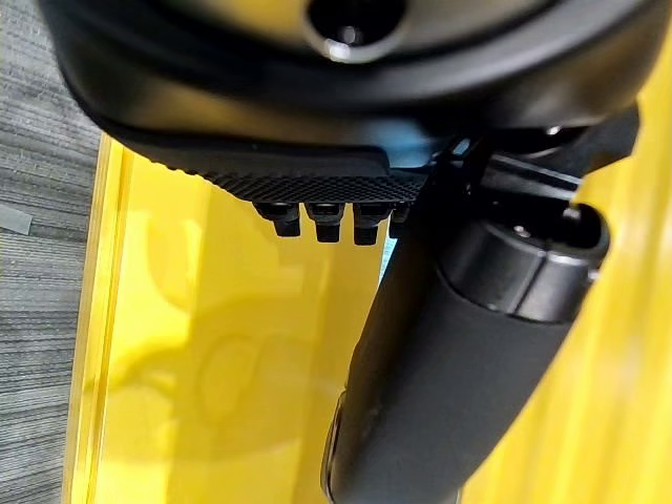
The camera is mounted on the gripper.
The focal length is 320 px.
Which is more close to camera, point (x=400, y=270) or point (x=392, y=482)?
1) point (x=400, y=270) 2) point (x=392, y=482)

1) point (x=400, y=270)

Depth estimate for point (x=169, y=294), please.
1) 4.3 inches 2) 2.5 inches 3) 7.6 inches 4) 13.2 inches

4) 13.2 inches

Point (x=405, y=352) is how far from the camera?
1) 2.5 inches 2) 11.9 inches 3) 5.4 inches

1) 2.5 inches

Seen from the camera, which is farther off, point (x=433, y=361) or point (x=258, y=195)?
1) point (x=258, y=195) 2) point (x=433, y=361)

1) point (x=258, y=195)

